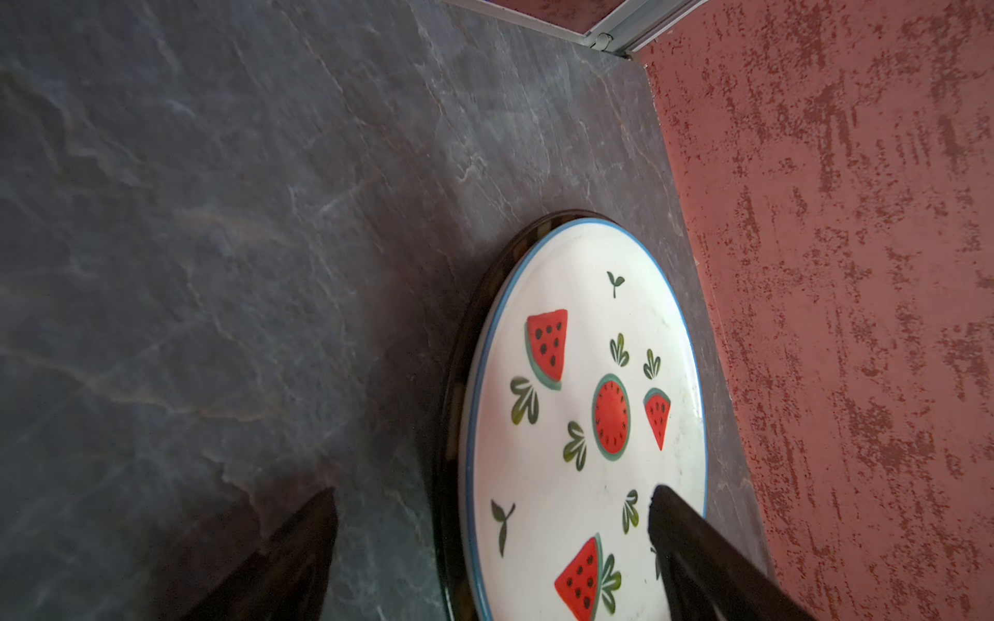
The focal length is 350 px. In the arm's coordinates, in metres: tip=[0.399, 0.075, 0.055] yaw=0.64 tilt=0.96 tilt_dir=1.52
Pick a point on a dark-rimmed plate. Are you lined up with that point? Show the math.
Dark-rimmed plate: at (457, 376)
Spot straight below the gripper: (455, 498)
Offset right in the image ≈ 0.001 m
Offset up in the image ≈ 0.034 m
Image right, in the arm's axes = (cos(yaw), sin(yaw)) = (cos(0.64), sin(0.64)) = (0.802, 0.597)
Image up, in the arm's axes = (-sin(yaw), cos(yaw)) = (-0.597, 0.802)
Move = offset right · image right + offset up · image up = 0.001 · (0.802, 0.597) + 0.034 · (-0.597, 0.802) = (-0.019, 0.028) m
Goal = tip + move = (0.399, 0.075) + (-0.019, 0.028) = (0.380, 0.103) m
Distance to move = √((-0.019)² + 0.028²) = 0.034 m
Lined up (within 0.02 m)? 0.034 ≥ 0.02, so no
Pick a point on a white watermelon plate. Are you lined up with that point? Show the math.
White watermelon plate: at (586, 419)
Spot straight below the gripper: (455, 498)
Offset right in the image ≈ 0.087 m
Offset up in the image ≈ 0.016 m
Image right, in the arm's axes = (cos(yaw), sin(yaw)) = (cos(0.64), sin(0.64)) = (0.802, 0.597)
Image up, in the arm's axes = (-sin(yaw), cos(yaw)) = (-0.597, 0.802)
Move = offset right · image right + offset up · image up = 0.087 · (0.802, 0.597) + 0.016 · (-0.597, 0.802) = (0.060, 0.065) m
Goal = tip + move = (0.399, 0.075) + (0.060, 0.065) = (0.459, 0.140) m
Distance to move = √(0.060² + 0.065²) = 0.088 m
Lined up (within 0.02 m)? 0.088 ≥ 0.02, so no
